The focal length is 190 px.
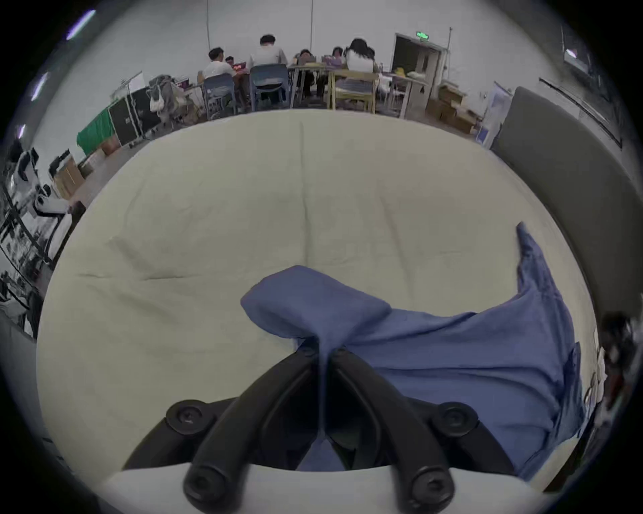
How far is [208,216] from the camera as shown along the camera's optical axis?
276 mm

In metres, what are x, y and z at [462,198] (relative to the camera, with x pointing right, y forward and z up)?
(0.320, 0.341, 0.135)

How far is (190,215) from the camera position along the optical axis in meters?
0.276

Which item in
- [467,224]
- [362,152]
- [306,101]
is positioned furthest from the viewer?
[306,101]

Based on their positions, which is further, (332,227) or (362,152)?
(362,152)

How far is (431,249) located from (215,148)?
1.946 ft

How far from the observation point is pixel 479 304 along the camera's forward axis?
20.5 cm

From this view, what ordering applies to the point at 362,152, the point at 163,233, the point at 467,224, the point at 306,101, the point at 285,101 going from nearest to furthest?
the point at 163,233
the point at 467,224
the point at 362,152
the point at 285,101
the point at 306,101

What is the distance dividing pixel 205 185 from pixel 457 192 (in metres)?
0.554

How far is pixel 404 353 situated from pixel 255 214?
0.879 ft

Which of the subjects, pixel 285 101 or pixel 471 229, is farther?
pixel 285 101

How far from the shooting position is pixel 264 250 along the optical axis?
0.790 feet

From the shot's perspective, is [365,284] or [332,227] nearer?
[365,284]

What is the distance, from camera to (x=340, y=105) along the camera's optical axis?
7.213ft

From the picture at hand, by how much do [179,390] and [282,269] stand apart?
0.632 ft

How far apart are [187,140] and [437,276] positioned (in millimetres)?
883

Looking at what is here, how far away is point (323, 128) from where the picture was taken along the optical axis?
51.3 centimetres

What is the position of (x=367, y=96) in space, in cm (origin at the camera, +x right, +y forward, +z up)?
(56.2, 173.8, 198.2)

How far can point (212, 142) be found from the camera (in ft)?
1.558

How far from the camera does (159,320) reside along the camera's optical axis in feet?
0.576

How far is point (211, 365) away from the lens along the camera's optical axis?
0.518 feet

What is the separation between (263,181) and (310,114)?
527 mm

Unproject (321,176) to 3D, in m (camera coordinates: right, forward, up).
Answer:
(0.000, 0.340, 0.154)
